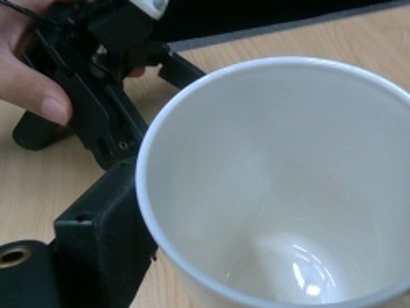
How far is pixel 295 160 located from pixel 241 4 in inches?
33.58

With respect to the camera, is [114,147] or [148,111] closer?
[114,147]

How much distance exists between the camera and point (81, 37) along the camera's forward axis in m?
0.218

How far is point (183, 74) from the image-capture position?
297 mm

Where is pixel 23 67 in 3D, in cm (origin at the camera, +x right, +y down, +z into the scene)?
(-10.0, -4.8, 21.3)

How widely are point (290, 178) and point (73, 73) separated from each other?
0.471ft

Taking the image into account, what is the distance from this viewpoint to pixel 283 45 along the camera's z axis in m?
0.358

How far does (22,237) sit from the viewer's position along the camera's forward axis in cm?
24.2

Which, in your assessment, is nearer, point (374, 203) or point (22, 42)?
point (374, 203)

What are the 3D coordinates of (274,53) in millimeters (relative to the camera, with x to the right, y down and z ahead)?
(69, -100, 351)

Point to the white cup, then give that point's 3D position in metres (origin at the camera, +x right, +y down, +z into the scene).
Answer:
(300, 201), at (0.036, 0.018, 0.129)

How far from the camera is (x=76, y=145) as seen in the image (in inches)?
11.57

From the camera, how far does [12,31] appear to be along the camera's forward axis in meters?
0.224

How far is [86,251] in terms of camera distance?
0.230 ft

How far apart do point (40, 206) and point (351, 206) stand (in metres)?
0.216

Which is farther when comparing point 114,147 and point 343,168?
point 114,147

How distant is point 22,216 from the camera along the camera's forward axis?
25.4 centimetres

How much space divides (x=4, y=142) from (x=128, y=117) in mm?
144
